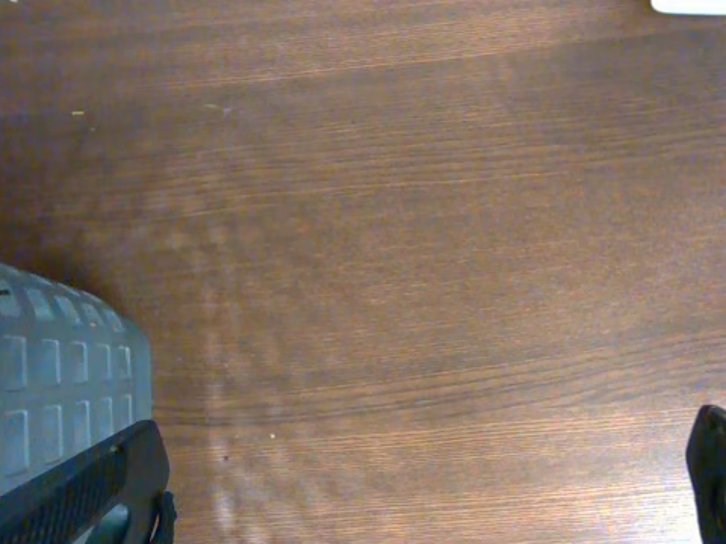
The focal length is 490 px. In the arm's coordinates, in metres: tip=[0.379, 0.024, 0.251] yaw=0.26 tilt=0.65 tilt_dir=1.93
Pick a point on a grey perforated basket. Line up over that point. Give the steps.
Grey perforated basket: pixel (40, 357)
Where the gripper would land: (441, 390)
Offset right in the image ≈ -0.195 m
Offset up in the image ≈ 0.019 m
Image right, in the arm's axes = (cos(yaw), sin(yaw)) = (cos(0.26), sin(0.26)) = (0.966, 0.257)
Image up, in the arm's axes = (-sin(yaw), cos(yaw)) = (-0.257, 0.966)
Move = offset right × image right + offset up × image up = -0.195 × (0.966, 0.257) + 0.019 × (-0.257, 0.966) = (-0.193, -0.032) m
Goal = tip + move = (0.379, 0.024) + (-0.193, -0.032) = (0.186, -0.008) m
Length of the move = √((-0.193)² + (-0.032)²) = 0.196 m
Lined up to begin with (within 0.02 m)? 0.196 ≥ 0.02, so no
